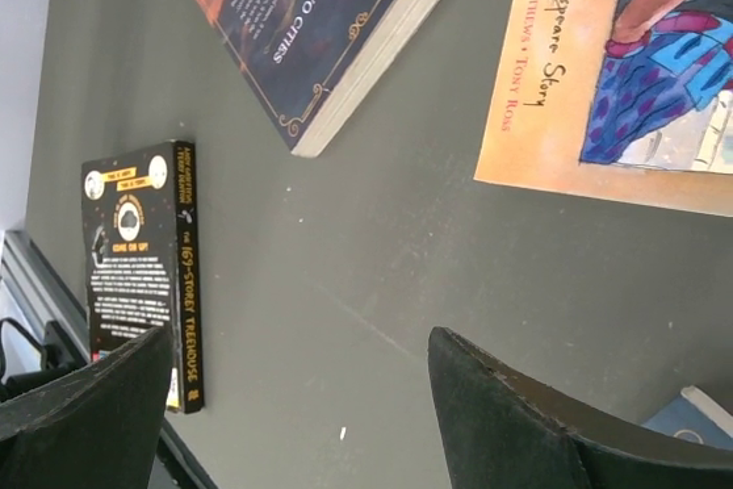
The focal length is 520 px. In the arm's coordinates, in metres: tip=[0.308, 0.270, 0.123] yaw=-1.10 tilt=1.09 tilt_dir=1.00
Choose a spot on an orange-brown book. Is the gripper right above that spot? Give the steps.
Orange-brown book: at (628, 67)
Going straight down, the gripper lands at: (474, 315)
Offset right in the picture ~ 0.062 m
Offset up in the picture ~ 0.089 m
Picture right, in the arm's axes = (cos(yaw), sin(yaw)) = (cos(-1.10), sin(-1.10)) = (0.454, -0.891)
Picture up, in the arm's axes = (-sin(yaw), cos(yaw)) = (0.891, 0.454)
Move = offset right * picture right + offset up * picture up = 0.062 * (0.454, -0.891) + 0.089 * (0.891, 0.454) = (0.107, -0.015) m
New position = tip + move = (0.308, 0.270) + (0.107, -0.015) = (0.415, 0.255) m
Length of the move = sqrt(0.107**2 + (-0.015)**2) = 0.108 m
Lined up (within 0.02 m)? 0.108 >= 0.02, so no
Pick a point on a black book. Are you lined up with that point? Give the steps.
Black book: at (137, 278)
Going straight down, the gripper lands at: (474, 315)
Offset right in the picture ~ -0.271 m
Offset up in the picture ~ 0.012 m
Picture right, in the arm's axes = (cos(yaw), sin(yaw)) = (cos(-1.10), sin(-1.10)) = (0.454, -0.891)
Picture up, in the arm's axes = (-sin(yaw), cos(yaw)) = (0.891, 0.454)
Move = offset right * picture right + offset up * picture up = -0.271 * (0.454, -0.891) + 0.012 * (0.891, 0.454) = (-0.112, 0.247) m
New position = tip + move = (0.308, 0.270) + (-0.112, 0.247) = (0.196, 0.517) m
Length of the move = sqrt((-0.112)**2 + 0.247**2) = 0.271 m
Lined up (within 0.02 m)? 0.271 >= 0.02, so no
